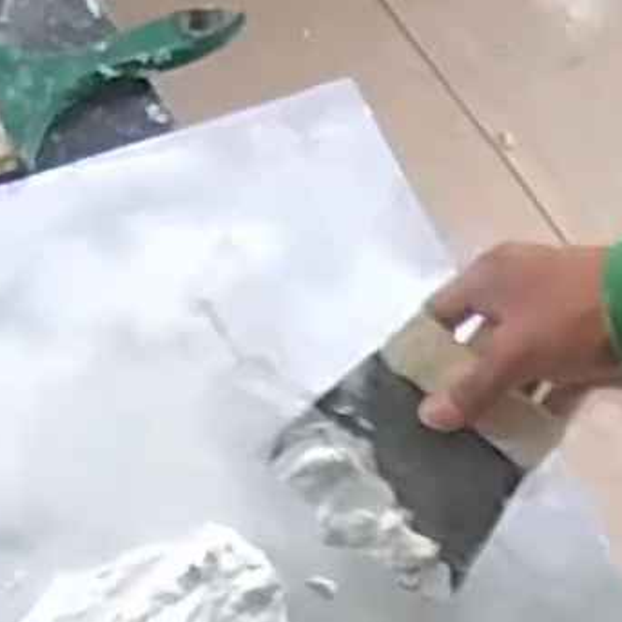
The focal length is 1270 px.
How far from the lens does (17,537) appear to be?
0.588m

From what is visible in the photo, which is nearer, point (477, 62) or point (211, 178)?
point (211, 178)

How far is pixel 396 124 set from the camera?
1735 mm

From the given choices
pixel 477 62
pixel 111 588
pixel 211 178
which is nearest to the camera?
pixel 111 588

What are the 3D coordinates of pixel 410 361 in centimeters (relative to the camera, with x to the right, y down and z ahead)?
(4.5, 2.3, 57.6)

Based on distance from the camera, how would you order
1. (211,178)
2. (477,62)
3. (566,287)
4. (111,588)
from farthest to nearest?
1. (477,62)
2. (211,178)
3. (111,588)
4. (566,287)

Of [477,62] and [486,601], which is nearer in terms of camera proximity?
[486,601]

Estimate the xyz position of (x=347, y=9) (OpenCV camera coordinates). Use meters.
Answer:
(0.049, -0.412, 1.789)

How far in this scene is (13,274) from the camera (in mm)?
655

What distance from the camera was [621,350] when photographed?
0.501 metres

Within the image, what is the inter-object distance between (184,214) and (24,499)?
0.175 meters

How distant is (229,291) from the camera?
661 mm

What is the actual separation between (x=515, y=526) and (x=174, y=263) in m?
0.220

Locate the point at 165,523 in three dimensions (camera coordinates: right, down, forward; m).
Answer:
(-0.068, 0.100, 0.593)

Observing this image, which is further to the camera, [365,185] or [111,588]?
[365,185]

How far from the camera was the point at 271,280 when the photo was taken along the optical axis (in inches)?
26.21

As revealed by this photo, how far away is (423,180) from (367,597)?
3.707ft

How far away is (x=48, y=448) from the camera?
611mm

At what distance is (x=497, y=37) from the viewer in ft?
5.924

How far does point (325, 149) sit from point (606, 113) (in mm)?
1181

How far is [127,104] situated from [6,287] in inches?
5.41

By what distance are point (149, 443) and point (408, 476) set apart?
13.5 cm

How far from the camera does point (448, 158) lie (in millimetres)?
1708
